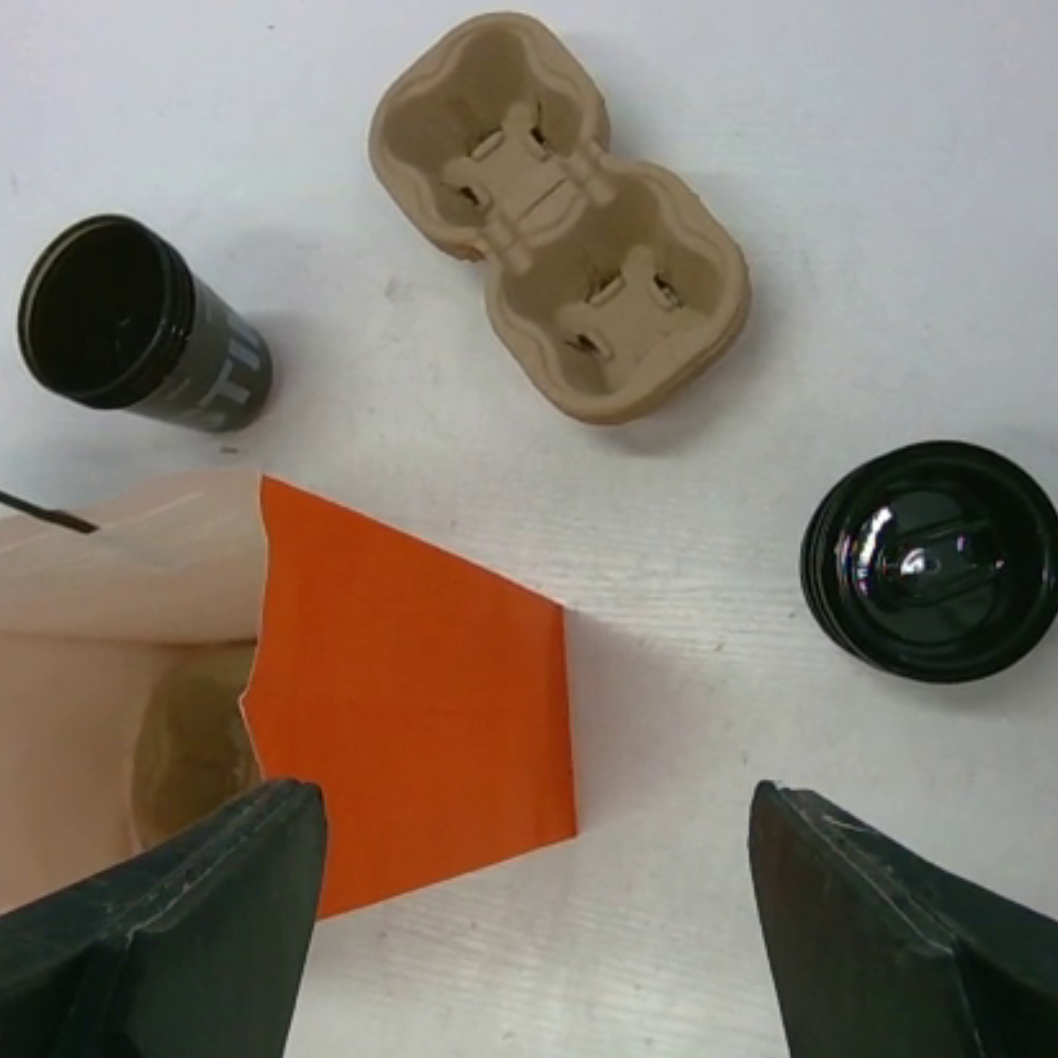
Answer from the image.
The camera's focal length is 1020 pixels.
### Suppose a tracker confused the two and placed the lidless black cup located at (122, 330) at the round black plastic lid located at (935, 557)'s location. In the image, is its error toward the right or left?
right

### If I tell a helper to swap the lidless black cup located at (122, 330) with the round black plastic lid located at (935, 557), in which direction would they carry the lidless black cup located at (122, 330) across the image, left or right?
right

